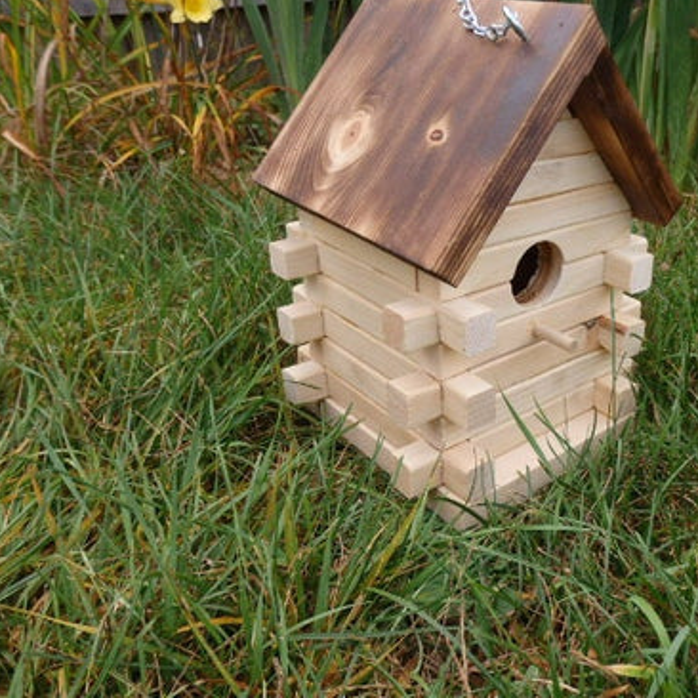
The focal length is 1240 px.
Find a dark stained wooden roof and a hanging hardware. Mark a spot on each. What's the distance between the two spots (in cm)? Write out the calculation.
Dark stained wooden roof: at (452, 124), depth ≈ 68.7 cm
Hanging hardware: at (487, 29), depth ≈ 69.0 cm
Difference in the image plane ≈ 5.7 cm
Depth difference = 69.0 − 68.7 = 0.3 cm
Straight-line distance = √(difference in the image plane² + depth difference²) = √(5.7² + 0.3²) = 5.7 cm
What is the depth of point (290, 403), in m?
0.832
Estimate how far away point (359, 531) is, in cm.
70.2
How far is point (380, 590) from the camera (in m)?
0.660
